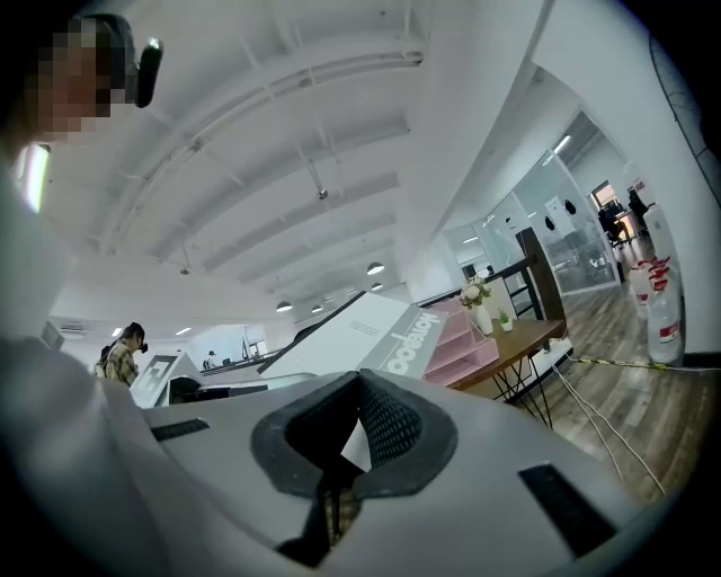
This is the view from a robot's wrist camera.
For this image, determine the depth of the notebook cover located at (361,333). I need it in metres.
I'd estimate 0.199 metres.

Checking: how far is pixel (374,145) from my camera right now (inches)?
90.4 inches or so.

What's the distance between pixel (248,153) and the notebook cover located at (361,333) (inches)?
It's about 118.8 inches.

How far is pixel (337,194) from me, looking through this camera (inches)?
It's roughly 134.0 inches from the lens.

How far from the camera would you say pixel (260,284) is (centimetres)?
I'd say 560.7 centimetres.

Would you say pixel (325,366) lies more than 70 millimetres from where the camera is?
Yes

